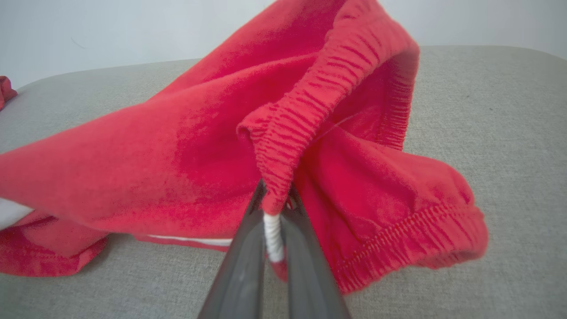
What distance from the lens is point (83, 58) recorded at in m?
0.555

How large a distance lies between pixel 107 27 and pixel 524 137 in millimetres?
762

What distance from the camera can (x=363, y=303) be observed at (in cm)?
10.7

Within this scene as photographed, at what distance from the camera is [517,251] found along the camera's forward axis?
0.359ft

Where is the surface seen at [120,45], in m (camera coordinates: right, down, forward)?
(-0.408, -0.327, 0.518)

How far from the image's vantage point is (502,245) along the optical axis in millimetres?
112

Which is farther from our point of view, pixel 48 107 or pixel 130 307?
pixel 48 107

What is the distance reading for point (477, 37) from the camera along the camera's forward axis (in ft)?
1.307

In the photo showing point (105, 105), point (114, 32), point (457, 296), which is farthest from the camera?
point (114, 32)

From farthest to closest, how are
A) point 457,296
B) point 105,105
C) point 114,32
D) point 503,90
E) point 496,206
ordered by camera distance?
point 114,32, point 105,105, point 503,90, point 496,206, point 457,296

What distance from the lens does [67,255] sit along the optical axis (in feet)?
0.432

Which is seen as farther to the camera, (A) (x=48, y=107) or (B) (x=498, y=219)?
(A) (x=48, y=107)

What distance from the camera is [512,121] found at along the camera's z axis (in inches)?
6.65

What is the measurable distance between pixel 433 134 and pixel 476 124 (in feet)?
0.129

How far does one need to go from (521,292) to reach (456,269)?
3.0 cm

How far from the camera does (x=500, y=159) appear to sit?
14.6 centimetres

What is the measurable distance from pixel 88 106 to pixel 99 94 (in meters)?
0.028

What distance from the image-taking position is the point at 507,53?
0.262m

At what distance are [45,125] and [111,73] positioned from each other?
0.133 metres

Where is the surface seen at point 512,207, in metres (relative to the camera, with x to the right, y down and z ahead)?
(0.135, 0.018, 0.124)

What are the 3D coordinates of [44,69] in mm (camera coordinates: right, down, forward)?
(-706, -317, 594)

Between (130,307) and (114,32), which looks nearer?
(130,307)
